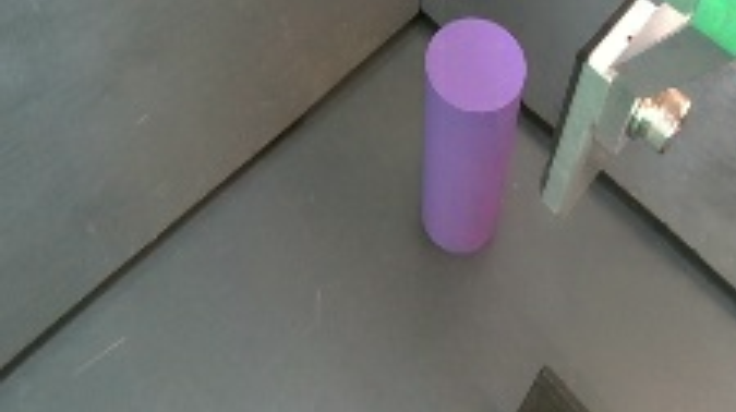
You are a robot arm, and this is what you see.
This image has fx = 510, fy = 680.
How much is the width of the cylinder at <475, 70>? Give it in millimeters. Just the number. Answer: 45
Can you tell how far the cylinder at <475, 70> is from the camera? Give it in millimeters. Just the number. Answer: 253
